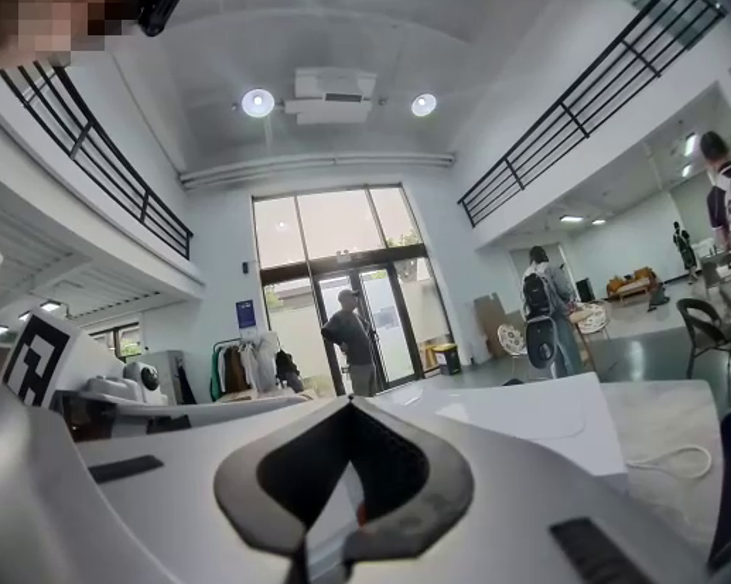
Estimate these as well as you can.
Can you tell how far the spot at <365, 306> is from the camera in feet? Round it.
13ft
Can you tell how far the spot at <245, 289> is from the camera in feet? Round it.
11ft
Can you tell how far the spot at <226, 242> is from the camera in feet? Round it.
11ft
Can you tell how far the spot at <225, 211> is from the camera in feet? Round it.
12ft
Can you tell how far the spot at <238, 154> is from the camera in feet? Round it.
12ft
